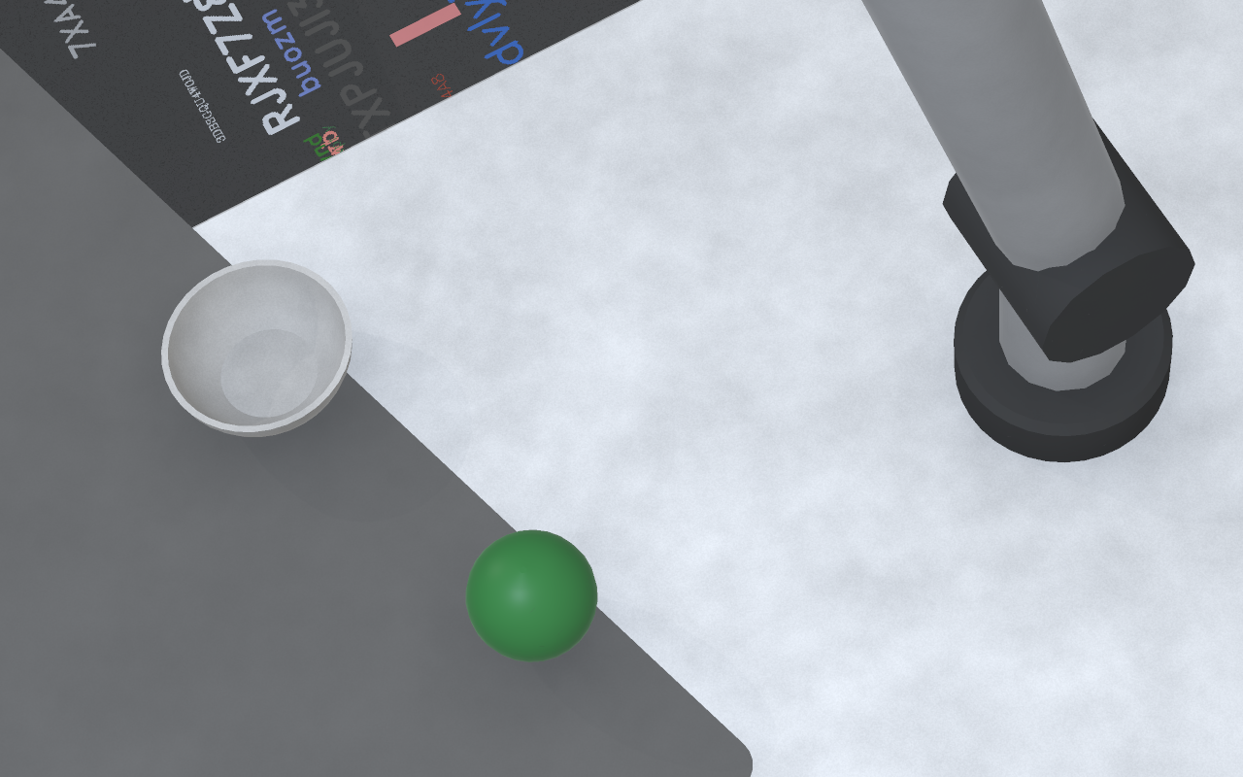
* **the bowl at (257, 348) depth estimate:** 1.48 m
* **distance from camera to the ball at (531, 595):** 1.36 m
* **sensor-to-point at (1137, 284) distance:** 1.30 m
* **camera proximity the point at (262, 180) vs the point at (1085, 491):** the point at (1085, 491)
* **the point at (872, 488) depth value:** 1.42 m
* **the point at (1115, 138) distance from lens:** 1.49 m
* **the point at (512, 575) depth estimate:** 1.36 m
